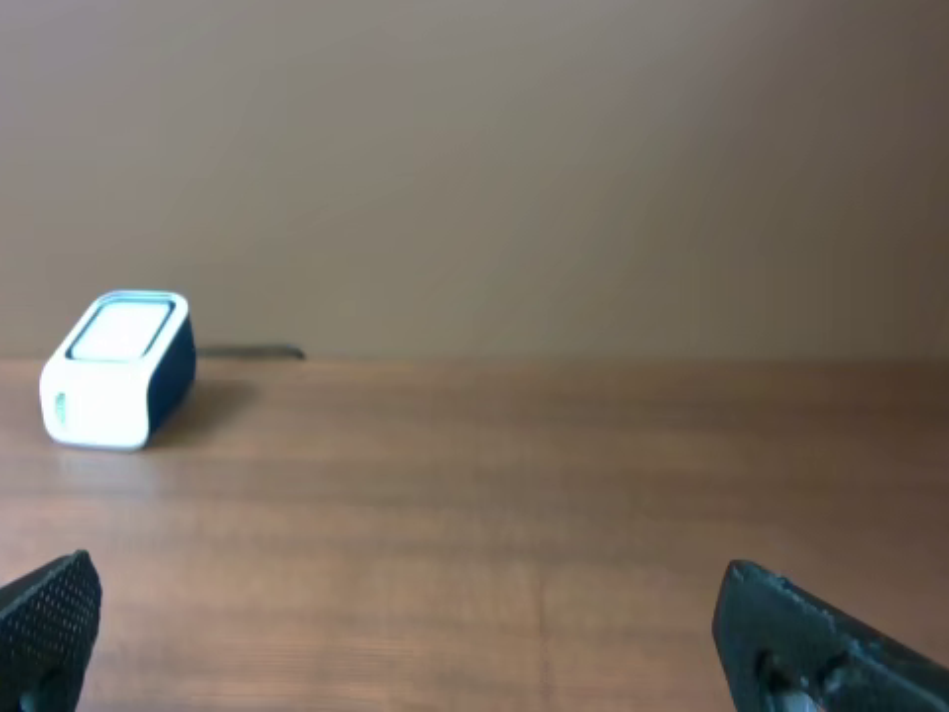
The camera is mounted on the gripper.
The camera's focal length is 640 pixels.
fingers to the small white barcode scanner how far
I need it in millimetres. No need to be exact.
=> Roughly 442 mm
